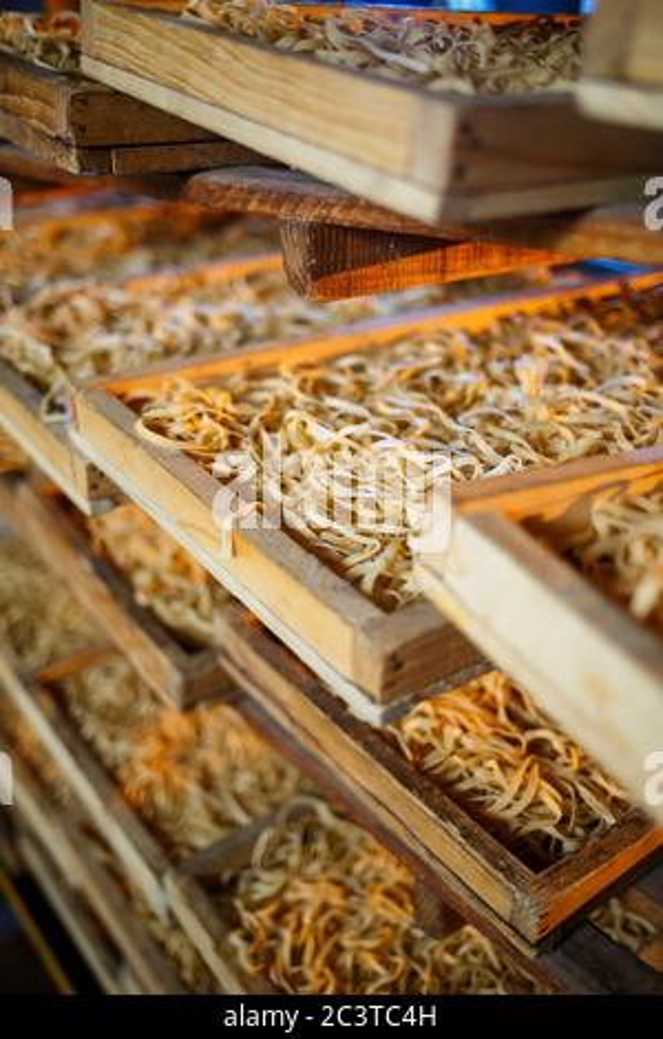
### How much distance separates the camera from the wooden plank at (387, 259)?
about 1215 millimetres

